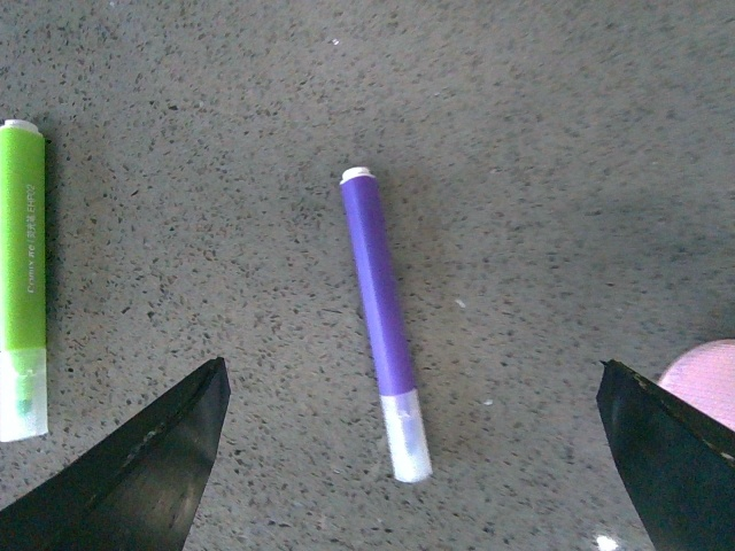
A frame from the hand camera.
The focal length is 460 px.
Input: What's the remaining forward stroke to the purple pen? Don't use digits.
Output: eight centimetres
